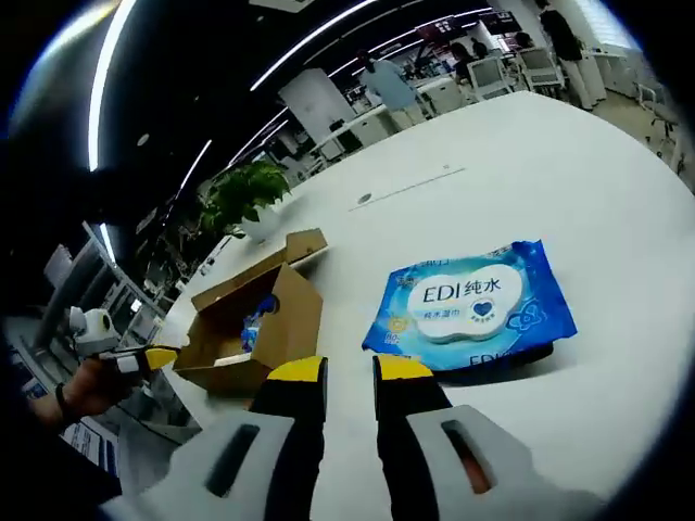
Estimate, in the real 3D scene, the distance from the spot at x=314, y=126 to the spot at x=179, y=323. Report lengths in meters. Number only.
5.43
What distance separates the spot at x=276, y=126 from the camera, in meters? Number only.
5.00
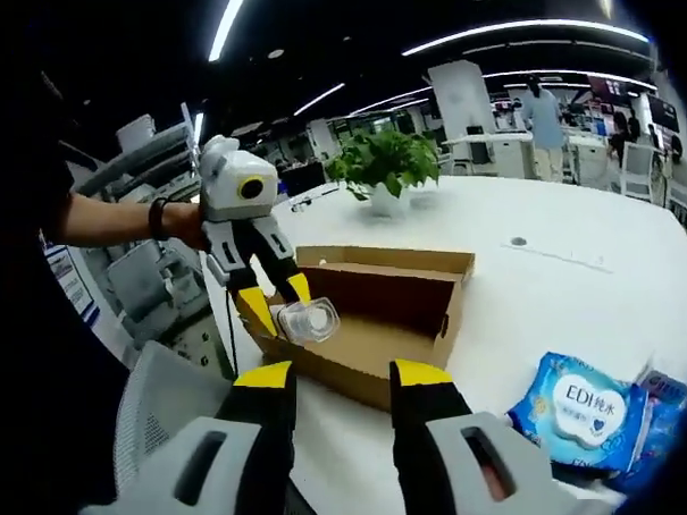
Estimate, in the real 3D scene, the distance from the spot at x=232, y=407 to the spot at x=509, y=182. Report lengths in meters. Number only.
1.08
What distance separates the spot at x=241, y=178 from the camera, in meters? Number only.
0.20
